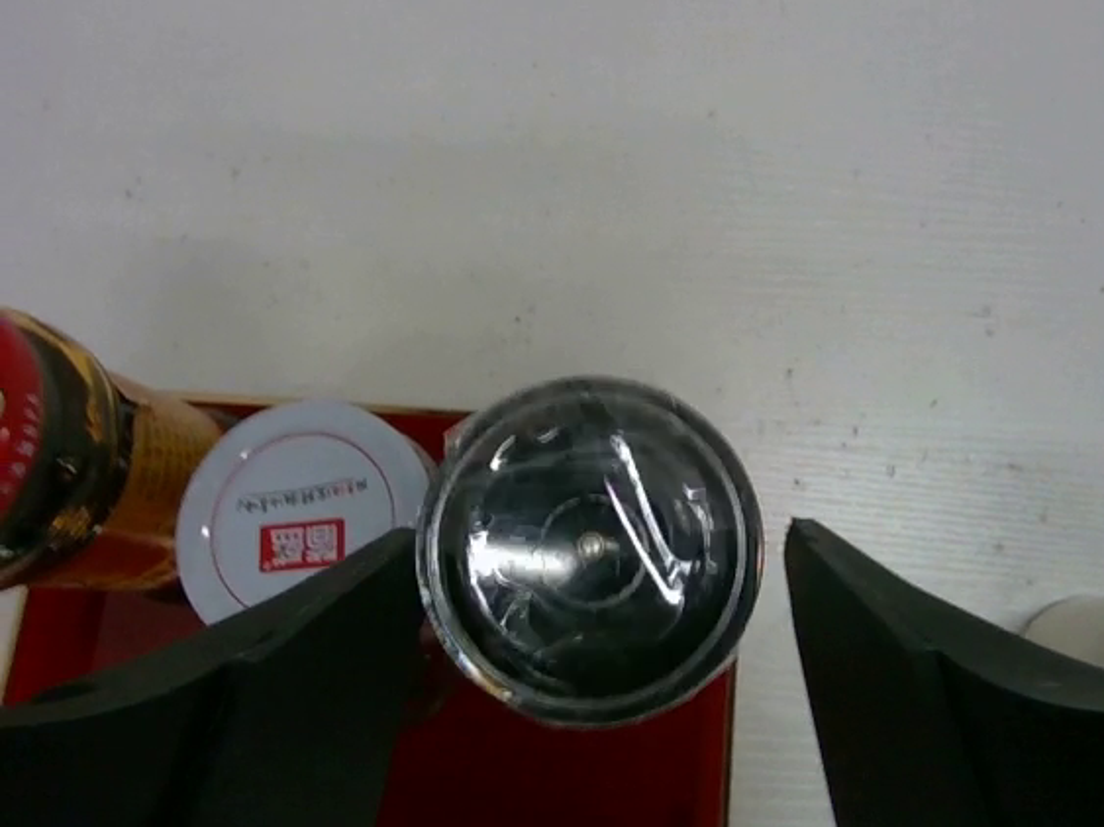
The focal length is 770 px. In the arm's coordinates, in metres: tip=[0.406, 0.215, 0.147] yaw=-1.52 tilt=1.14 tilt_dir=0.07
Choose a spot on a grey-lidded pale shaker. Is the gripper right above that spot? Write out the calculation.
Grey-lidded pale shaker: pixel (591, 549)
Spot straight below the gripper: (605, 541)
Offset right in the image ~ -0.001 m
Offset up in the image ~ -0.003 m
Image right, in the arm's axes = (cos(yaw), sin(yaw)) = (cos(-1.52), sin(-1.52)) = (0.051, -0.999)
Image up, in the arm's axes = (-sin(yaw), cos(yaw)) = (0.999, 0.051)
Move = offset right * image right + offset up * image up = -0.001 * (0.051, -0.999) + (-0.003) * (0.999, 0.051) = (-0.003, 0.001) m
Goal = tip + move = (0.406, 0.215) + (-0.003, 0.001) = (0.403, 0.216) m
Distance to move = sqrt((-0.003)**2 + 0.001**2) = 0.003 m
Lined up (within 0.02 m)? 0.003 < 0.02, so yes
